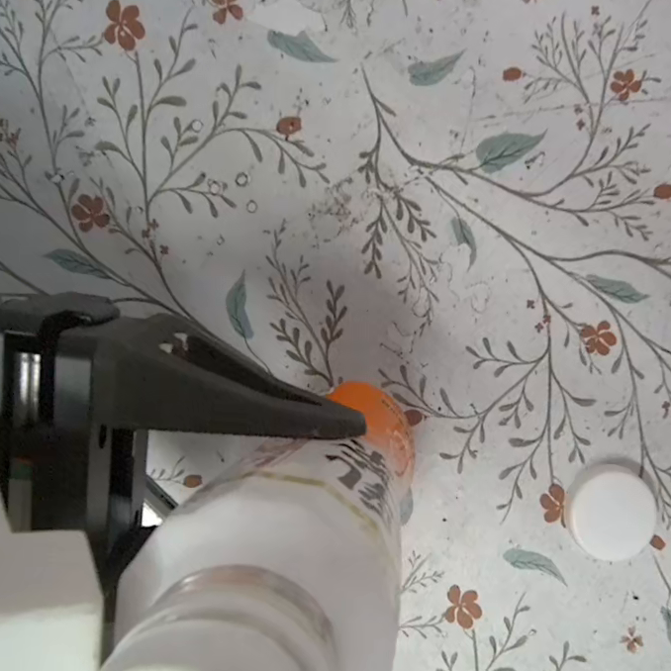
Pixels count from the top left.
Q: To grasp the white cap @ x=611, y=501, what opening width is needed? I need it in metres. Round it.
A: The white cap @ x=611, y=501 is roughly 0.04m across.
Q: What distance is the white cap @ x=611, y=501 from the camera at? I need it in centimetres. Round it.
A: The white cap @ x=611, y=501 is at a depth of 30cm.
